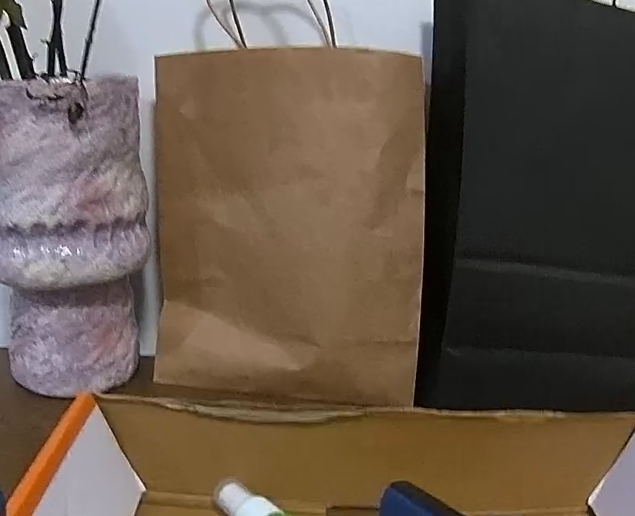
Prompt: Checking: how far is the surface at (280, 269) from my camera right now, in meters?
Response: 0.434 m

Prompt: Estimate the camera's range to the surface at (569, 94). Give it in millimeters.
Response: 376 mm

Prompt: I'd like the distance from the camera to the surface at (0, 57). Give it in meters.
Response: 0.345 m

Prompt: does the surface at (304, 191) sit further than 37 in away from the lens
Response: No

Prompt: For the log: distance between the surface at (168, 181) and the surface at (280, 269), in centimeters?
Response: 11.1 cm

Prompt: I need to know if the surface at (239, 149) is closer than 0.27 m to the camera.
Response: No

